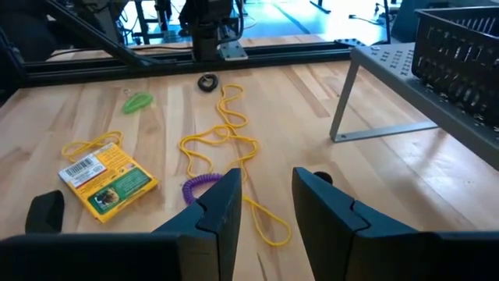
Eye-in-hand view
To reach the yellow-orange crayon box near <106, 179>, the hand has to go left.
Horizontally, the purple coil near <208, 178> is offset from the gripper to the left.
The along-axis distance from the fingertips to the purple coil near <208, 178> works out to 17.5 centimetres.
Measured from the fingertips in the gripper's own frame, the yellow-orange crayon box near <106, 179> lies 17.7 centimetres left, 9.3 centimetres down and 16.5 centimetres forward.
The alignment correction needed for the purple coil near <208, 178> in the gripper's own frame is 5.8 centimetres left and 9.7 centimetres down.
